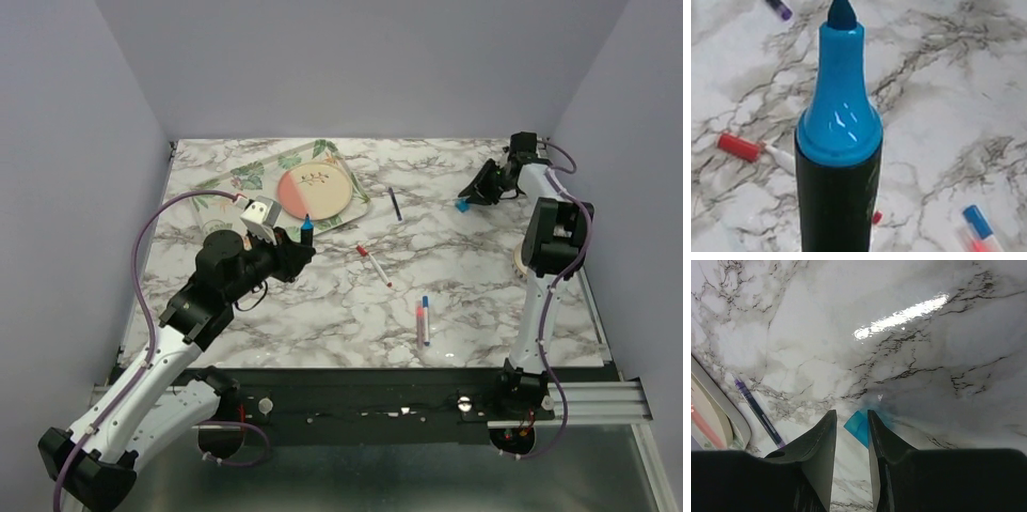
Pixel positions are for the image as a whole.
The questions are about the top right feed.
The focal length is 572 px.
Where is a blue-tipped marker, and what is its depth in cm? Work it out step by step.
Pixel: (834, 179)
Edge pixels: (799, 201), (875, 201)
Size in the image = 875 - 799 = 76 px
Real size ≈ 1.5 cm
Depth = focal length * real size / size in the image = 572 * 1.5 / 76 = 11.3 cm
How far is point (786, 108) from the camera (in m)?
0.469
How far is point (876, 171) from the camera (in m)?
0.109
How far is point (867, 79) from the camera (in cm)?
51.5
